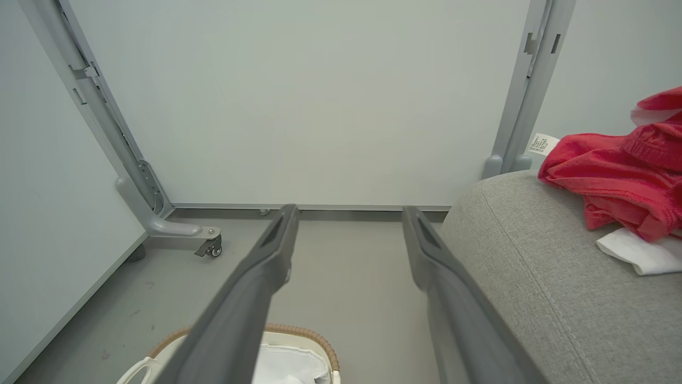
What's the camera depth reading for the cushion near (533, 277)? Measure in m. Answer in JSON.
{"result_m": 0.253}
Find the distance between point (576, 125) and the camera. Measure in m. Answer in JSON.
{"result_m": 0.579}
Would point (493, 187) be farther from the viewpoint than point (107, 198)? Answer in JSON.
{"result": false}
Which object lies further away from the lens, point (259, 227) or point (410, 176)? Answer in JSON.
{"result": "point (259, 227)"}
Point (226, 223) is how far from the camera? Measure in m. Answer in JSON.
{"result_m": 0.870}
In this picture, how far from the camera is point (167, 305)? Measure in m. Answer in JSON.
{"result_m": 0.626}
